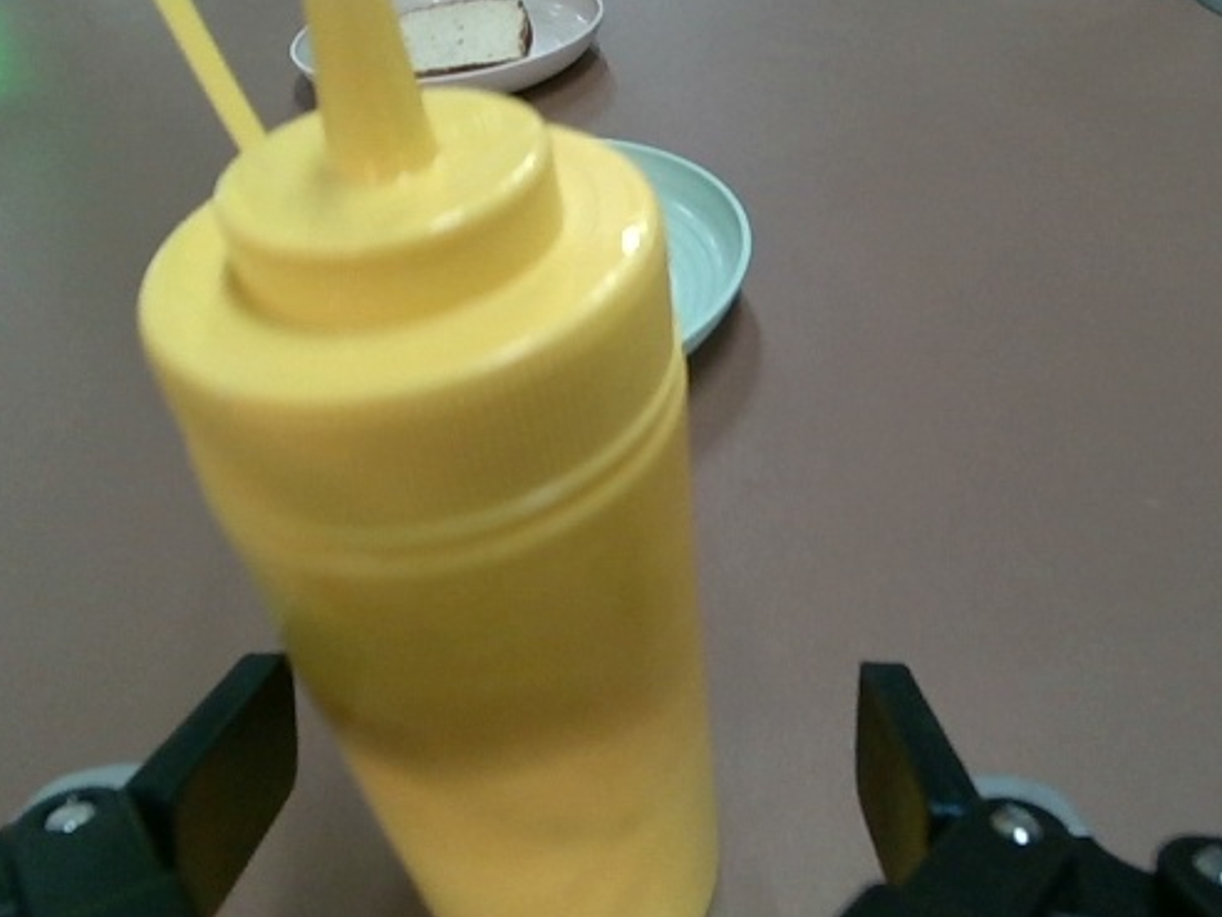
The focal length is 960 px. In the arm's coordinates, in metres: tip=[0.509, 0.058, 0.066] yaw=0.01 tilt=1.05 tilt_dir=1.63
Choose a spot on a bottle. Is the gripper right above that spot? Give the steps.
Bottle: pixel (407, 328)
Spot straight below the gripper: (584, 682)
Gap right in the picture ≈ -0.005 m
Gap up in the picture ≈ -0.021 m (measured in the arm's xy plane; from this camera angle, the point appears above the landing spot)
Picture right, in the arm's axes = (cos(yaw), sin(yaw)) = (cos(0.01), sin(0.01)) = (1.000, 0.010)
Picture up, in the arm's axes = (-sin(yaw), cos(yaw)) = (-0.010, 1.000)
Move = gap right × picture right + gap up × picture up = -0.005 × (1.000, 0.010) + (-0.021) × (-0.010, 1.000) = (-0.005, -0.021) m
Target = tip + move = (0.509, 0.058) + (-0.005, -0.021) = (0.504, 0.037) m
Length of the move = √((-0.005)² + (-0.021)²) = 0.022 m
Lined up (within 0.02 m)? 0.022 ≥ 0.02, so no
